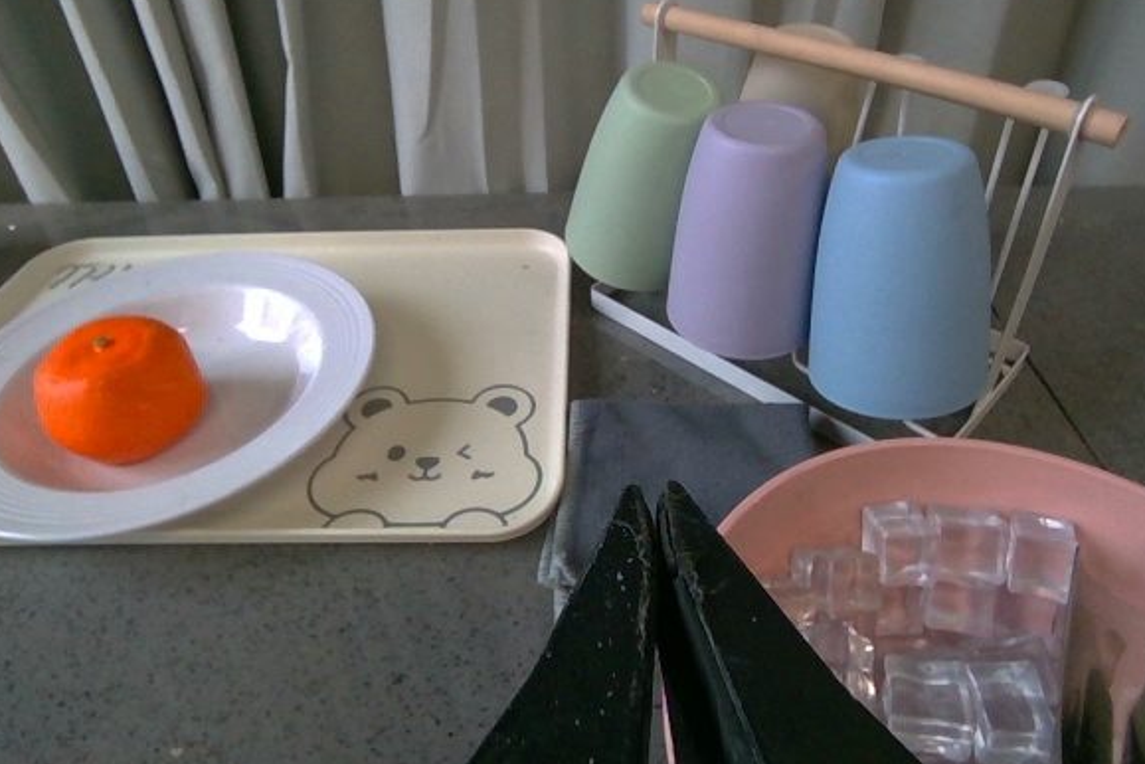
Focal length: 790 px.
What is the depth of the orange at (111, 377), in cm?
38.2
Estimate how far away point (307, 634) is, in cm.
32.0
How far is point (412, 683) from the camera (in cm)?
30.3
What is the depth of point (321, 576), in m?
0.343
